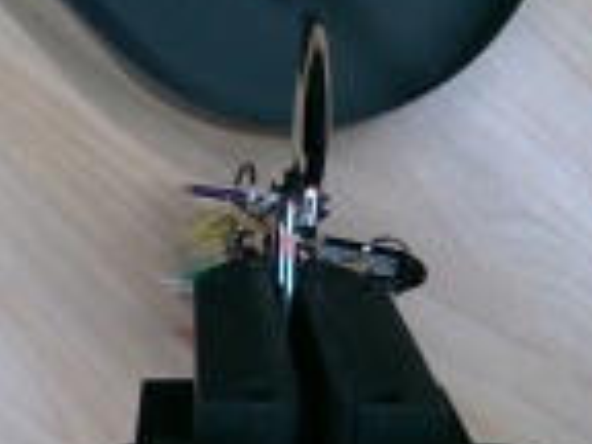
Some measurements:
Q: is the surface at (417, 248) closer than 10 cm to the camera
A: no
